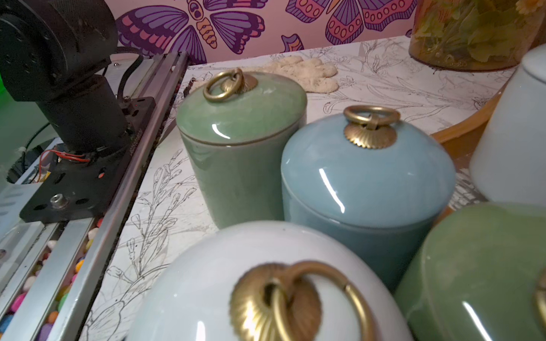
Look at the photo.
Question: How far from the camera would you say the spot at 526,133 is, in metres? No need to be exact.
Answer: 0.14 m.

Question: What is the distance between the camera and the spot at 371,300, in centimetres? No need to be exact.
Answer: 6 cm.

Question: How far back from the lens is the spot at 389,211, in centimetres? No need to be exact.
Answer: 9 cm.

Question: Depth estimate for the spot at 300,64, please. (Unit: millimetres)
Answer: 408 mm.

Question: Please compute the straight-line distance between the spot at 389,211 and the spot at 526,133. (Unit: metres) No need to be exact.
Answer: 0.11 m.

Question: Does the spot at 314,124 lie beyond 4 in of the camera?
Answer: Yes.

